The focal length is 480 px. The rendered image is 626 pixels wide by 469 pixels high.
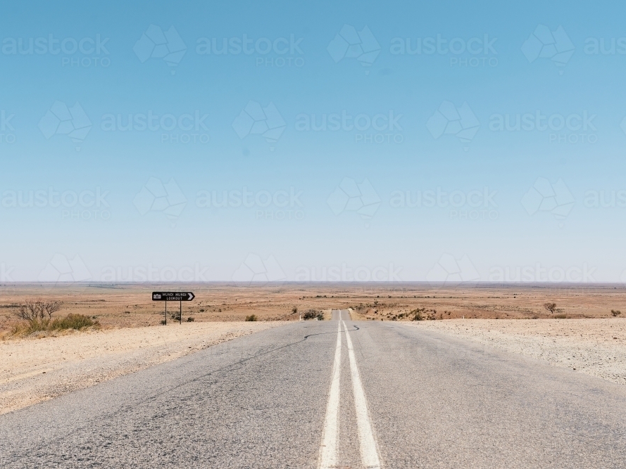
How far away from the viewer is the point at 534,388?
8.40m

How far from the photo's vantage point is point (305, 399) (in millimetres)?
7309

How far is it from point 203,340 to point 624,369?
14.2 metres

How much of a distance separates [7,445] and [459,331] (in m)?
24.9

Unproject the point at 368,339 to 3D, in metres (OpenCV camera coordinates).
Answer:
(2.32, 4.40, 20.00)

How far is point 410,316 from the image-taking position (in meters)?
60.1

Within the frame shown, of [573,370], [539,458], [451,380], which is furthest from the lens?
[573,370]

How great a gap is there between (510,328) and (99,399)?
1103 inches

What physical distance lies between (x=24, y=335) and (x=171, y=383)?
1931cm

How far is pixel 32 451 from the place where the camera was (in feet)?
15.5

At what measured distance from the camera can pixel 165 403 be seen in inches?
273

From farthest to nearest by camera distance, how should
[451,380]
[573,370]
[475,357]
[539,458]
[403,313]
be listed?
1. [403,313]
2. [475,357]
3. [573,370]
4. [451,380]
5. [539,458]

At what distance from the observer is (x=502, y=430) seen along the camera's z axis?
5.57 m

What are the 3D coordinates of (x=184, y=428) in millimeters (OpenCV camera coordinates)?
(-1499, 2277, 5581)

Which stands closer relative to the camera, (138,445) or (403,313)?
(138,445)

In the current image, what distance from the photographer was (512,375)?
32.2 feet

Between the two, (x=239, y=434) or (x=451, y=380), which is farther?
(x=451, y=380)

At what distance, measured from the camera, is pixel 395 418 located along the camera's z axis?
613cm

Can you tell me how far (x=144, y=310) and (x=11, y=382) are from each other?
242 ft

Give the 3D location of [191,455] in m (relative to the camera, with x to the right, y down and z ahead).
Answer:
(-1.18, 2.14, 4.60)

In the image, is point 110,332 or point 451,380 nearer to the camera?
point 451,380

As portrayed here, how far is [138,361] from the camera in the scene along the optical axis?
12274mm

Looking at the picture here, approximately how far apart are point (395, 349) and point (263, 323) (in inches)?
894
